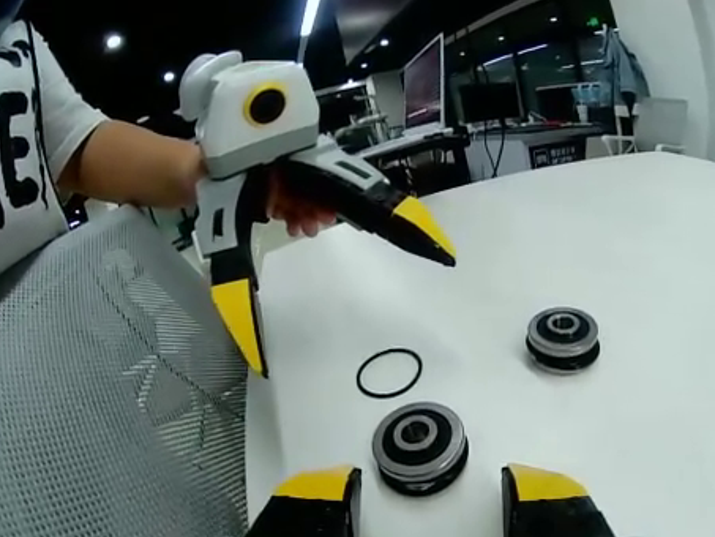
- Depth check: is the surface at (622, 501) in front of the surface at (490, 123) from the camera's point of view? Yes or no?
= yes
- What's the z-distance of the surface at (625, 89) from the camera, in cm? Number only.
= 145
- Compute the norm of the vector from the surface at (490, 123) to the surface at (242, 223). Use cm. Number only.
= 275
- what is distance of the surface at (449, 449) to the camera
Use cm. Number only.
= 12
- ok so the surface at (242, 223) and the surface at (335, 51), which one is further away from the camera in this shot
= surface at (335, 51)
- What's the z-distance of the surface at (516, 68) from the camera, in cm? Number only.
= 334
